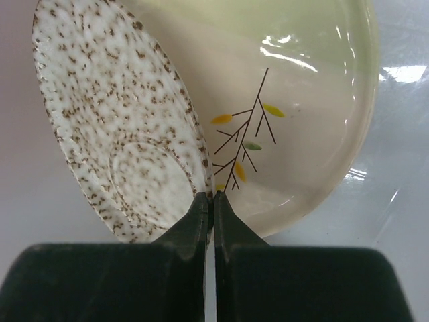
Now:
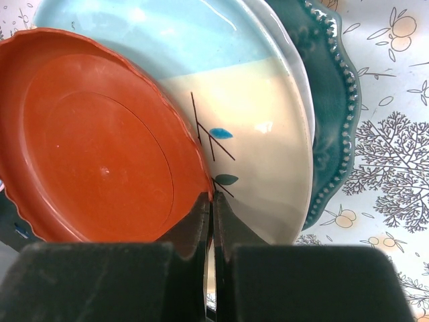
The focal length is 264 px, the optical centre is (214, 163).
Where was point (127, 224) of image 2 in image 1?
out of view
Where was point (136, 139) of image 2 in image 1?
out of view
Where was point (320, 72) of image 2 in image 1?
out of view
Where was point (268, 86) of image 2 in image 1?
out of view
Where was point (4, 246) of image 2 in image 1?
out of view
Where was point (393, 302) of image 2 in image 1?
on the gripper
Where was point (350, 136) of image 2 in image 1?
out of view
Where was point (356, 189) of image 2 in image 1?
out of view
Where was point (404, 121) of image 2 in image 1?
out of view
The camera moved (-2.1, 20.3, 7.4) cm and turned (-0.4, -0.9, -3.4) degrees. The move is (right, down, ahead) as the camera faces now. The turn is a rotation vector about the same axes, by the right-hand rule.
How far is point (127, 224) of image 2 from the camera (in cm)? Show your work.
Same point in image 1: out of view, so can't triangulate
Depth ~ 19.1 cm
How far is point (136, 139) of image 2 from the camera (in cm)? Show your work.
Same point in image 1: out of view, so can't triangulate
Depth ~ 15.7 cm
